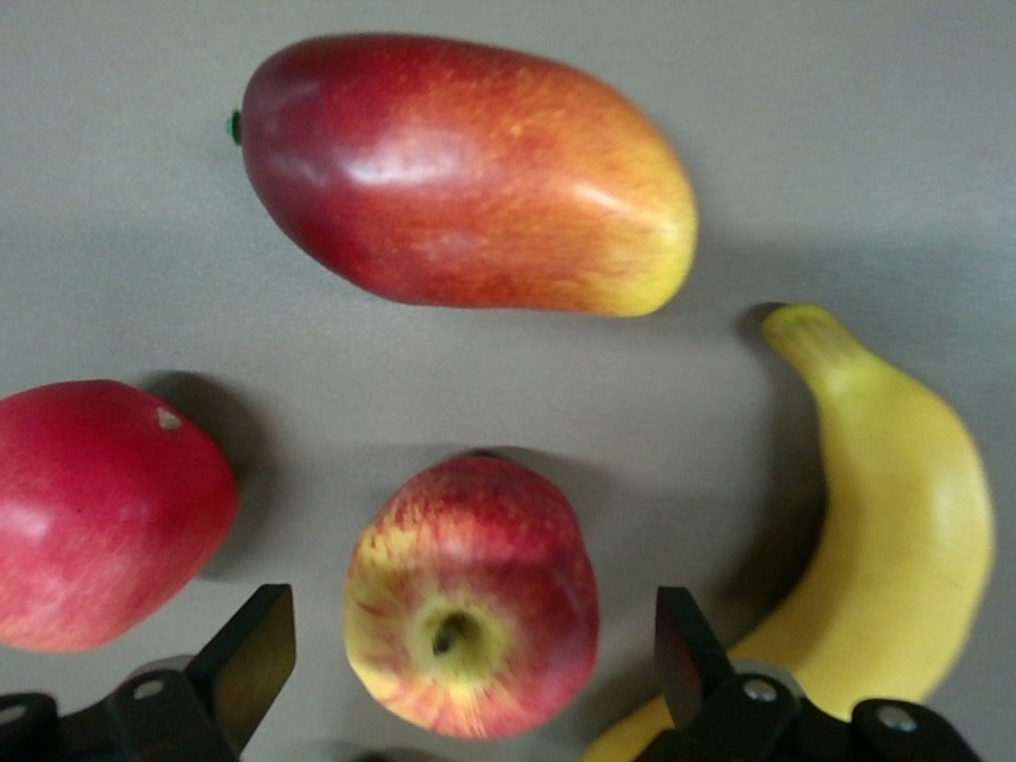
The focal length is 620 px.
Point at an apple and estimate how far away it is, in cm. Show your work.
Position in the image: (470, 615)
Edges: (345, 596), (596, 596)
Size in the image = 596 − 345 = 251 px
Real size ≈ 6.5 cm
Distance from the camera = focal length × real size / size in the image = 620 × 6.5 / 251 = 16.1 cm
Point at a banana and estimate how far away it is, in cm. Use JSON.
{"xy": [877, 618], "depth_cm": 17.1}
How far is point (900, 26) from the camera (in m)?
0.170
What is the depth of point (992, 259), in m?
0.180
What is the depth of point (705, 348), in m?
0.194
